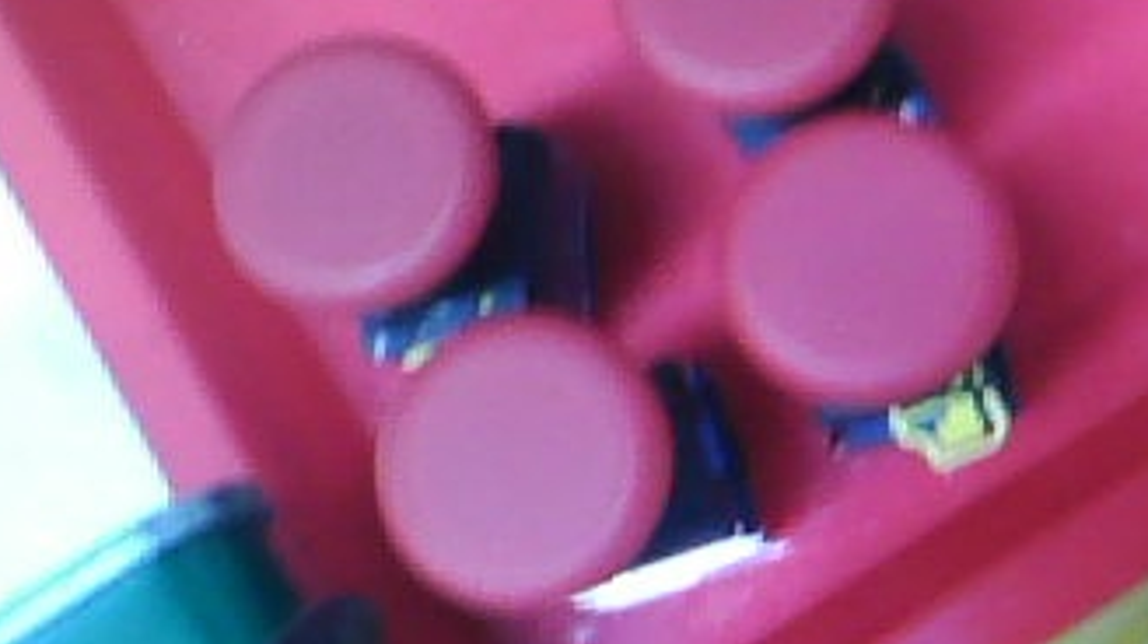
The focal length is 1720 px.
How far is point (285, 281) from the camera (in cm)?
22.7
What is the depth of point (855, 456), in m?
0.286
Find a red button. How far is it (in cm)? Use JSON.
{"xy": [873, 246], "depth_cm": 21.5}
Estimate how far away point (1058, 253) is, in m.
0.288
